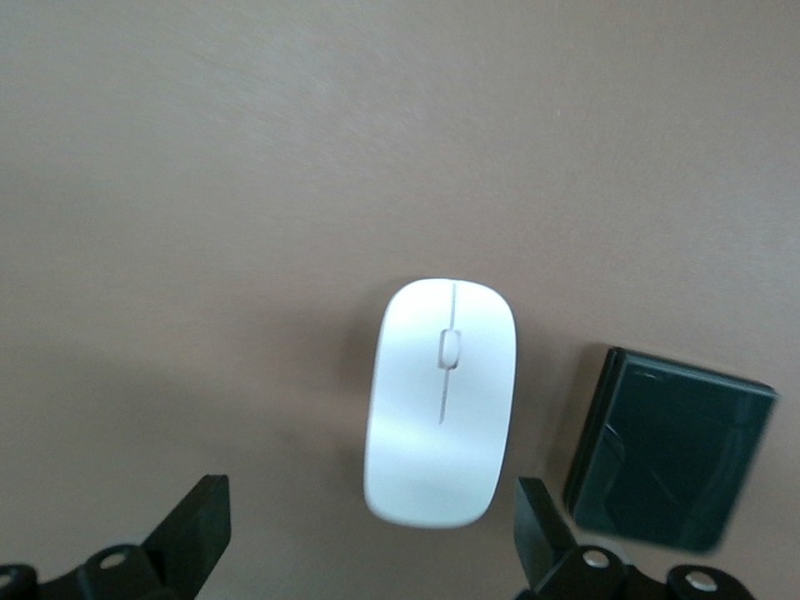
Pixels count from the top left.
**please estimate depth for the mouse
A rough figure will do.**
About 21 cm

**How broad is the mouse? A rough figure will do.**
About 6 cm

**From end to end, how long is the mouse? A rough figure will do.**
About 11 cm

